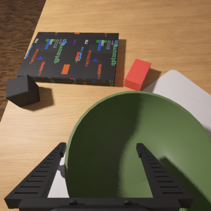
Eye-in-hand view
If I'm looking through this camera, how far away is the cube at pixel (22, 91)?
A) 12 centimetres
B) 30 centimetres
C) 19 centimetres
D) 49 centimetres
C)
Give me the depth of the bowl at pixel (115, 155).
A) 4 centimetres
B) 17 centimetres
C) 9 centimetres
B)
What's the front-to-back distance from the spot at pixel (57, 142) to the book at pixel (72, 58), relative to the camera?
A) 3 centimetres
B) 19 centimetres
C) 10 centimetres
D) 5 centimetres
D)
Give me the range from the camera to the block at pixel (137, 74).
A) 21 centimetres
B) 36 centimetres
A)
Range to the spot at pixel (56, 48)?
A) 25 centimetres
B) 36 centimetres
A)
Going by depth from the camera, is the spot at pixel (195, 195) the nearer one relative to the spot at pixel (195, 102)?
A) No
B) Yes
B)
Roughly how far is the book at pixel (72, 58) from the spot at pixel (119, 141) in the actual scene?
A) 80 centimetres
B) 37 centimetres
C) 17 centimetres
C)
